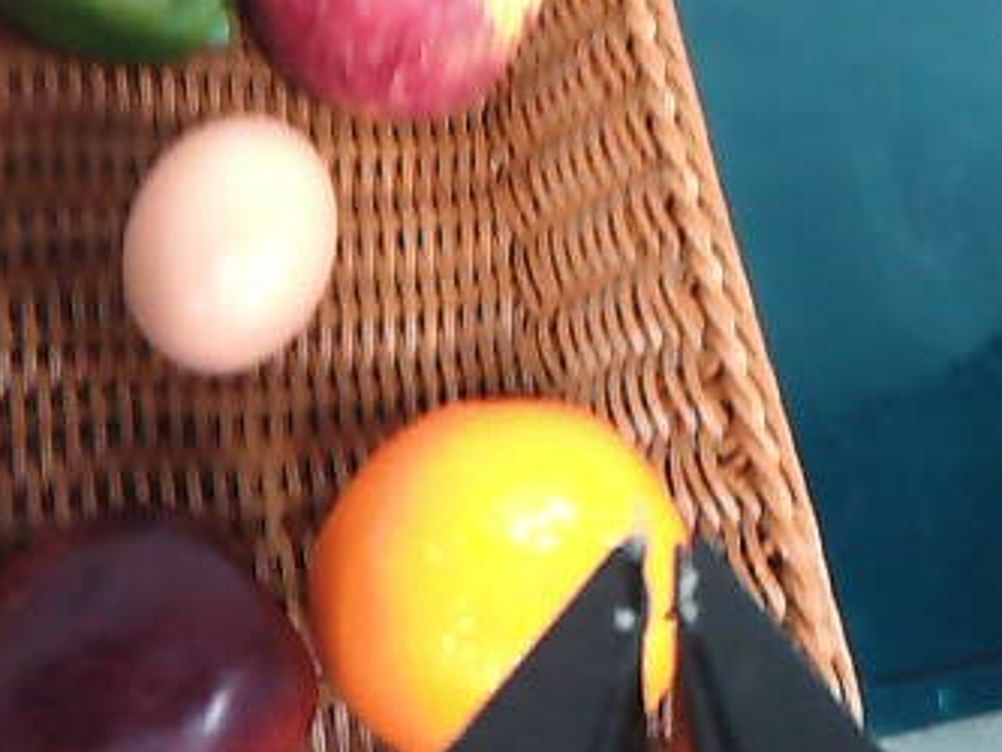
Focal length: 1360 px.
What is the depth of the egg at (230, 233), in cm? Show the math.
Actual size ≈ 5.6 cm
Endpoints: (230, 118), (230, 371)
Size in the image = 371 − 118 = 253 px
Distance = focal length × actual size ÷ size in the image = 1360 × 5.6 ÷ 253 = 30.1 cm
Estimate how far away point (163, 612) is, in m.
0.235
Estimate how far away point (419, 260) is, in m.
0.350
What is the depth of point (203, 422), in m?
0.310
